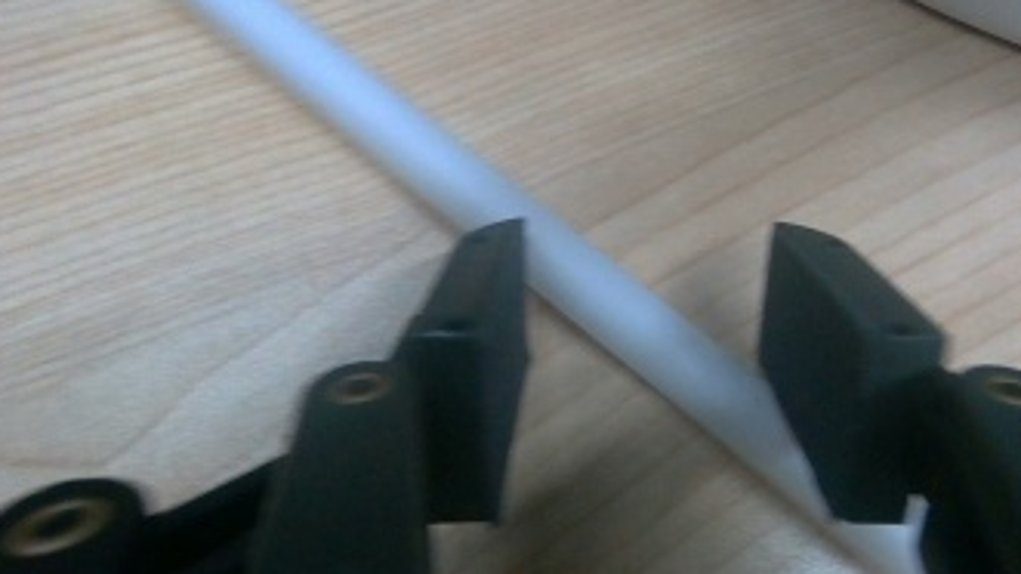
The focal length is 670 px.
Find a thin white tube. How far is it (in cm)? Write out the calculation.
Position in the image: (603, 297)
Edge pixels: (456, 223), (497, 173)
Size in the image = √((497 - 456)² + (223 - 173)²) = 65 px
Physical size ≈ 1.1 cm
Depth = focal length · physical size / size in the image = 670 · 1.1 / 65 = 11.3 cm
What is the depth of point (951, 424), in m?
0.065
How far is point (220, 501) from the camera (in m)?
0.063
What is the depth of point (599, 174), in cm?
12.3
